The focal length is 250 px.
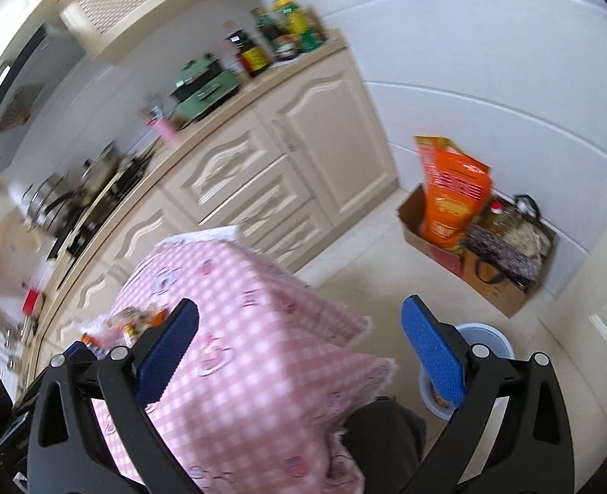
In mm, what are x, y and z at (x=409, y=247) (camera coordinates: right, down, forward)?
(454, 8, 1020)

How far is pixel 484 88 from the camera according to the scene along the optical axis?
15.65 inches

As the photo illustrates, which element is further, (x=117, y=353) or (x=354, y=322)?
(x=354, y=322)

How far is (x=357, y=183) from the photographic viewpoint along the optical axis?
42.52 inches

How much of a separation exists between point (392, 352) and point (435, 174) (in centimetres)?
63.3

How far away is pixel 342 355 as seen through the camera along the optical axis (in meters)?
0.29

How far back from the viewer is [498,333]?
1.475 ft

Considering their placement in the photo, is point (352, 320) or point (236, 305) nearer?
point (236, 305)

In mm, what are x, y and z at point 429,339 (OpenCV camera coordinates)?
(48, 36, 85)

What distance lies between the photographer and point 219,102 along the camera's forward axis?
78.4cm

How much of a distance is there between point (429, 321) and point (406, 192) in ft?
4.05

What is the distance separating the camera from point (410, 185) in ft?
3.67

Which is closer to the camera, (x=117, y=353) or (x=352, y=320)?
(x=117, y=353)

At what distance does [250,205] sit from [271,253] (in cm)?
25.4

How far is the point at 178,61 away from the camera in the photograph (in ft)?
2.94

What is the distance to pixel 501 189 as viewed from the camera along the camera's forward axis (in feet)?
1.92

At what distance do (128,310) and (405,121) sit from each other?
0.97 m

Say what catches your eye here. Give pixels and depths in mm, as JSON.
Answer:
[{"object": "bottles", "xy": [253, 53], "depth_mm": 804}, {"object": "orange bag", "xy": [452, 192], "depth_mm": 712}]
